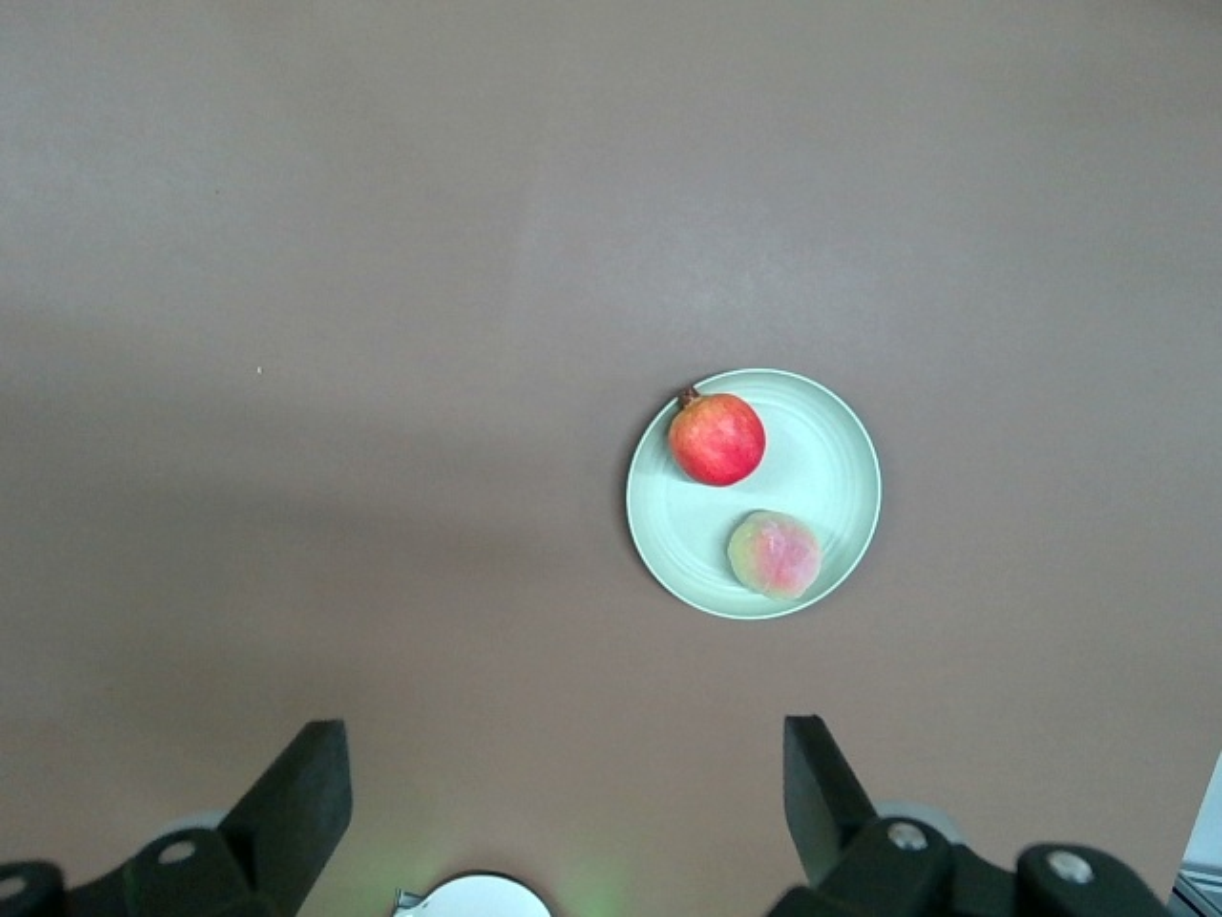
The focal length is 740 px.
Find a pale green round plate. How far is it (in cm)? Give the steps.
Pixel: (816, 476)
Edges: (627, 493), (881, 493)
Size in pixels = 881 - 627 = 254 px
True size ≈ 22.6 cm
Depth = focal length * true size / size in pixels = 740 * 22.6 / 254 = 65.8 cm
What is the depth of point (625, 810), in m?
0.718
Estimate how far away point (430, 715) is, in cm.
70.0
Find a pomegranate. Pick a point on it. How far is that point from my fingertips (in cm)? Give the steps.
Where the fingertips would meet: pixel (566, 730), depth ≈ 16.4 cm
Pomegranate: pixel (715, 438), depth ≈ 59.3 cm
Forward = object depth - fingertip depth = 59.3 - 16.4 = 42.9 cm
Right of the fingertips ≈ 9.0 cm
Down from the fingertips ≈ -7.8 cm
Straight-line distance = sqrt(forward^2 + right^2 + down^2) = sqrt(42.9^2 + 9.0^2 + (-7.8)^2) = 44.5 cm
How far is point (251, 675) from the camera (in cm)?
69.1
